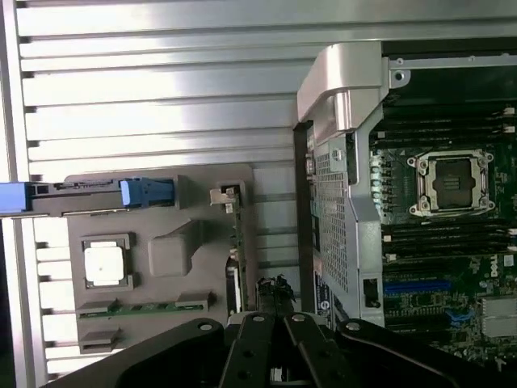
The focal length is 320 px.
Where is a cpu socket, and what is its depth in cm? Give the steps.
Pixel: (451, 177)
Opposite edges: (417, 184), (487, 182)
Size in pixels = √((487 - 417)² + (184 - 182)²) = 70 px
Actual size ≈ 8.4 cm
Distance from the camera = focal length × actual size / size in pixels = 320 × 8.4 / 70 = 38.4 cm
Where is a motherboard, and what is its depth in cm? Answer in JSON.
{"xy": [444, 161], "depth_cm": 36.5}
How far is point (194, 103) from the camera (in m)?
0.38
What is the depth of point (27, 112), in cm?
37.6
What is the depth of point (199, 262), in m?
0.38
